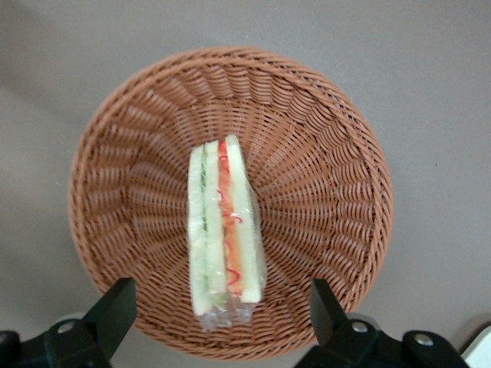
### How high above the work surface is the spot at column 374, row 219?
Around 0.054 meters

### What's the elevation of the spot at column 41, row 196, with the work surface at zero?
Around 0.000 meters

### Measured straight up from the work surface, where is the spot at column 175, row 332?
Around 0.048 meters

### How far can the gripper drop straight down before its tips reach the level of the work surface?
Around 0.161 meters

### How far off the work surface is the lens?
Around 0.310 meters

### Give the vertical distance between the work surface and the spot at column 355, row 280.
Around 0.058 meters

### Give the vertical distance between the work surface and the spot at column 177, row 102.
Around 0.022 meters

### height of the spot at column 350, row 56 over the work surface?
Around 0.000 meters

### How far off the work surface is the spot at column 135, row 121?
Around 0.035 meters

